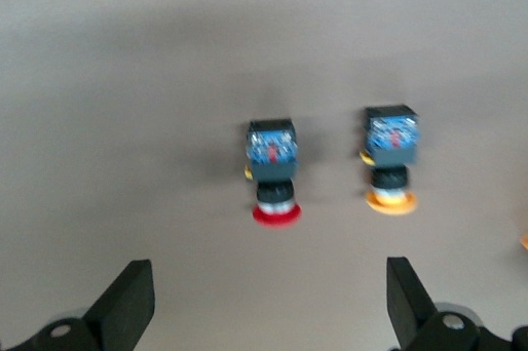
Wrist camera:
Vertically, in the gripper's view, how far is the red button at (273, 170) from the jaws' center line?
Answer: up by 0.9 cm
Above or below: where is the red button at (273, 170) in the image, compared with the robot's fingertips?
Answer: above
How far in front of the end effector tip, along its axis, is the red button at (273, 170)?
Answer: 12.5 cm
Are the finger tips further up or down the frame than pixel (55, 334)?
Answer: up
